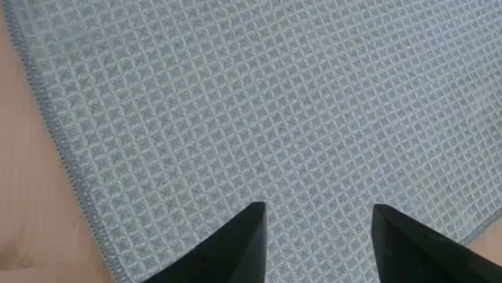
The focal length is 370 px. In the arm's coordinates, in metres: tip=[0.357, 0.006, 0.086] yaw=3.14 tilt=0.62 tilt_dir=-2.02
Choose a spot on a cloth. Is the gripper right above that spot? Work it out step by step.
Cloth: pixel (301, 131)
Where the gripper would land: (254, 230)
Gap right in the image ≈ 0.026 m
Gap up in the image ≈ 0.057 m
Image right, in the arm's axes = (cos(yaw), sin(yaw)) = (cos(3.14), sin(3.14)) = (-1.000, 0.002)
Image up, in the arm's axes = (-sin(yaw), cos(yaw)) = (-0.002, -1.000)
Move = gap right × image right + gap up × image up = 0.026 × (-1.000, 0.002) + 0.057 × (-0.002, -1.000) = (-0.026, -0.057) m
New position = tip + move = (0.357, 0.006) + (-0.026, -0.057) = (0.331, -0.051) m
Length of the move = √((-0.026)² + (-0.057)²) = 0.063 m
Lined up (within 0.02 m)? 0.063 ≥ 0.02, so no
